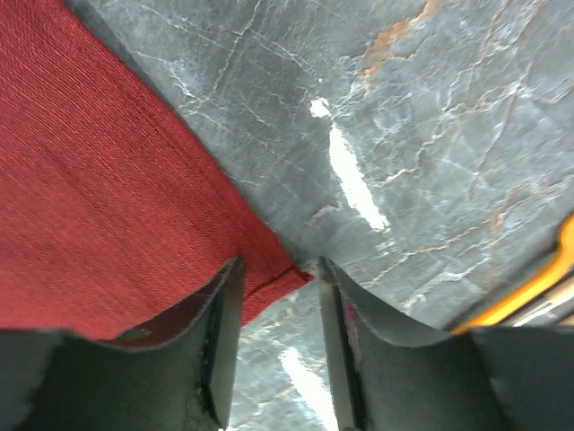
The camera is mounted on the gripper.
Question: Can you tell how far pixel (135, 226) is from the camera?
Answer: 0.145 metres

Question: Verify: pixel (540, 81) has smaller depth from the camera than pixel (204, 335). (Y/N)
Answer: N

Question: When you look at this photo, can you tell me which of the two, pixel (30, 126) or pixel (135, 402), is positioned farther away from the camera that took it?
Answer: Pixel (30, 126)

Question: the depth at pixel (531, 323)?
Answer: 0.167 metres

Question: Less than 0.3 metres from the camera: is that where pixel (330, 215) is? (Y/N)
Answer: Y

Question: how far pixel (204, 335) from pixel (135, 226)
Answer: 0.082 metres

